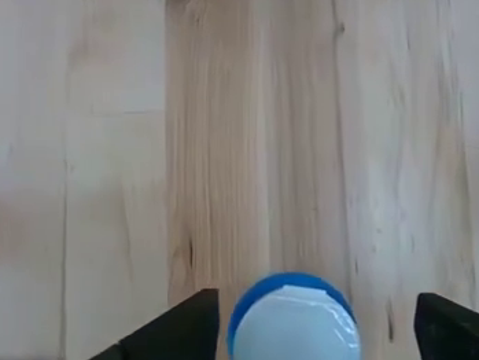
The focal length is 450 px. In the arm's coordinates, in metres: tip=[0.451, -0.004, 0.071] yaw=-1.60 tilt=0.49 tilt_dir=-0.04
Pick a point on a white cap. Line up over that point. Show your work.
White cap: pixel (297, 335)
Where the gripper would land: (320, 308)
Gap right in the image ≈ -0.006 m
Gap up in the image ≈ -0.004 m
Image right, in the arm's axes = (cos(yaw), sin(yaw)) = (cos(-1.60), sin(-1.60)) = (-0.029, -1.000)
Image up, in the arm's axes = (-sin(yaw), cos(yaw)) = (1.000, -0.029)
Move = gap right × image right + gap up × image up = -0.006 × (-0.029, -1.000) + (-0.004) × (1.000, -0.029) = (-0.004, 0.006) m
New position = tip + move = (0.451, -0.004) + (-0.004, 0.006) = (0.447, 0.002) m
Distance to move = √((-0.004)² + 0.006²) = 0.007 m
Lined up already (within 0.02 m)? 0.007 < 0.02, so yes
